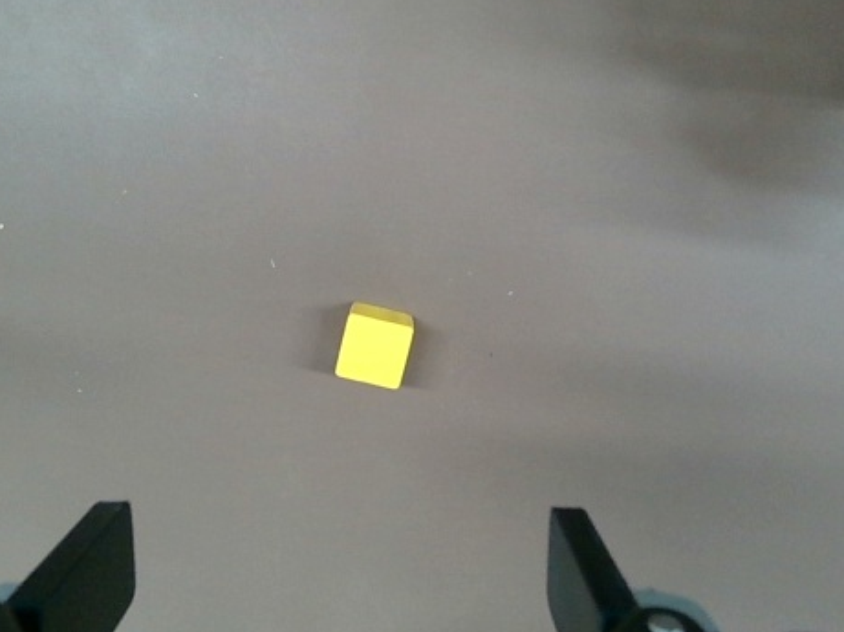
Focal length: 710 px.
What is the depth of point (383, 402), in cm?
58.4
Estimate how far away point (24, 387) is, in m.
0.586
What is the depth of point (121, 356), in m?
0.581
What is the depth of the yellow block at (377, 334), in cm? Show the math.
Actual span ≈ 5.7 cm
Opposite edges: (367, 381), (384, 308)
Apparent span = √((384 - 367)² + (381 - 308)²) = 75 px
Distance = focal length · actual span / apparent span = 710 · 5.7 / 75 = 54.0 cm
